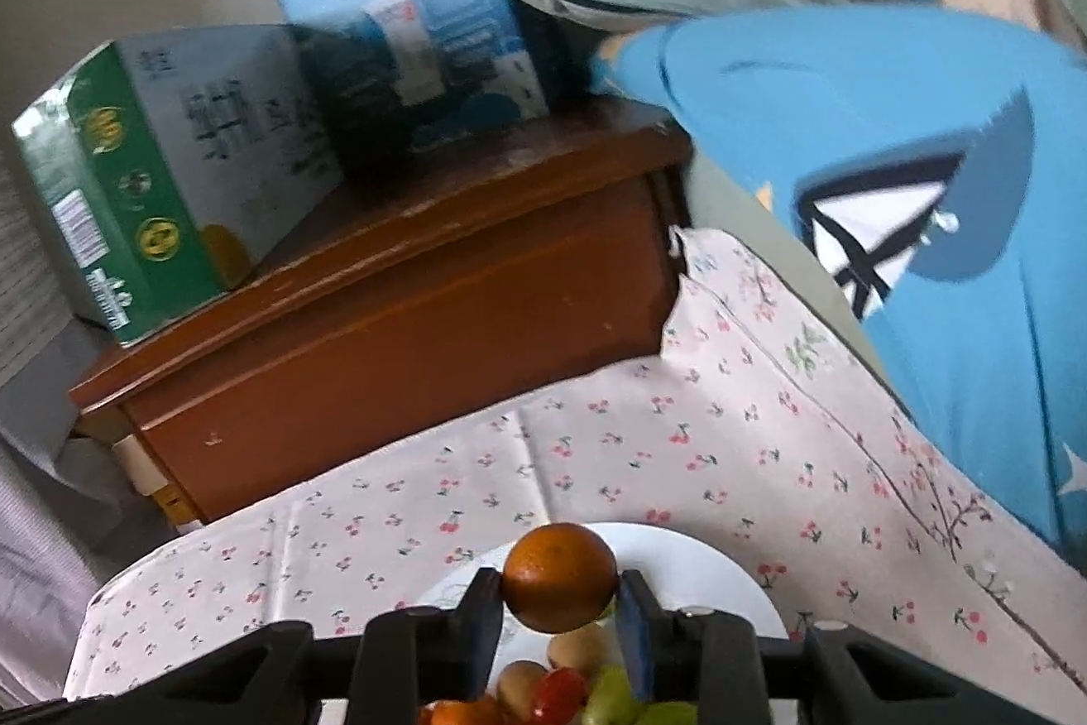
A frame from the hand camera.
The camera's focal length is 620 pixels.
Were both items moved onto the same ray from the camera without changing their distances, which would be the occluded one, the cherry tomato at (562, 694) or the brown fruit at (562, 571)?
the cherry tomato
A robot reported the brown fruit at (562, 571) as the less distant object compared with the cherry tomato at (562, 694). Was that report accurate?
yes
